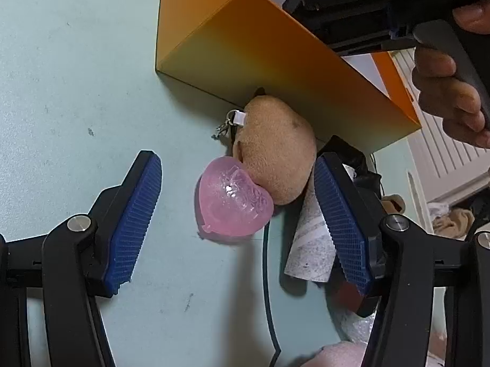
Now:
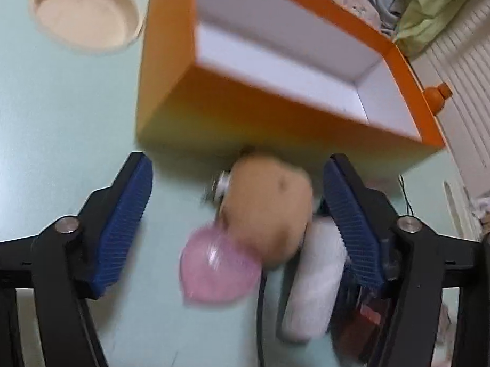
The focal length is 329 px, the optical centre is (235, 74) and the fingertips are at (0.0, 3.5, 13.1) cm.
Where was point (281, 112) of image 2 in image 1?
[304, 57]
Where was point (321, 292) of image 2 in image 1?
[321, 239]
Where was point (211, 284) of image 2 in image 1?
[225, 218]
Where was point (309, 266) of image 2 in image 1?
[312, 212]
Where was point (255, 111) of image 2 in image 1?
[283, 51]
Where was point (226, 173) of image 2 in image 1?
[240, 112]
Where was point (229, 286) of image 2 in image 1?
[240, 221]
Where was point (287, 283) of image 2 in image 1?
[290, 227]
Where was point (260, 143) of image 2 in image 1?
[273, 88]
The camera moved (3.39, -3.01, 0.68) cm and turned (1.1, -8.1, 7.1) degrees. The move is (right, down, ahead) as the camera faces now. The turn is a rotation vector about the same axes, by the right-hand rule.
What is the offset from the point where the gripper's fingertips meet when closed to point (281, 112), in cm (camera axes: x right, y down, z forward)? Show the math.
In image 1: (304, 57)
Lens distortion: small
With the camera's turn undone = (304, 57) rotated by (-1.1, 8.1, -7.1) degrees = (352, 51)
Parallax in x = 352 - 281 = 71 px
Pixels from centre = 352 - 235 = 117 px
Depth = (focal length * move right - pixels from centre * move ahead) / parallax = (329 * 3.39 - 117 * 0.68) / 71 = (1115.31 - 79.56) / 71 = 1035.75 / 71 = 14.6 cm
Right of the camera = (x - centre x) * depth / focal length = (281 - 235) * 14.6 / 329 = 2.0 cm
Down from the camera = (y - centre y) * depth / focal length = (112 - 74) * 14.6 / 329 = 1.7 cm
Offset = (right, down, depth) - fingertips = (2.0, 1.7, 14.6) - (0.0, 3.5, 13.1) = (2.0, -1.8, 1.5) cm
If I closed now, would that point be between the fingertips? no
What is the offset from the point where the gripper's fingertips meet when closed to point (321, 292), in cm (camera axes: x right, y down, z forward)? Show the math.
In image 1: (321, 239)
Lens distortion: noticeable, but triangulation still works here
With the camera's turn undone = (321, 239) rotated by (-1.1, 8.1, -7.1) degrees = (396, 240)
Parallax in x = 396 - 321 = 75 px
Pixels from centre = 396 - 235 = 161 px
Depth = (focal length * move right - pixels from centre * move ahead) / parallax = (329 * 3.39 - 161 * 0.68) / 75 = (1115.31 - 109.48) / 75 = 1005.83 / 75 = 13.4 cm
Right of the camera: about 4.3 cm
Down from the camera: about 10.9 cm
Offset = (right, down, depth) - fingertips = (4.3, 10.9, 13.4) - (0.0, 3.5, 13.1) = (4.3, 7.4, 0.3) cm
If I closed now, would that point be between the fingertips? no
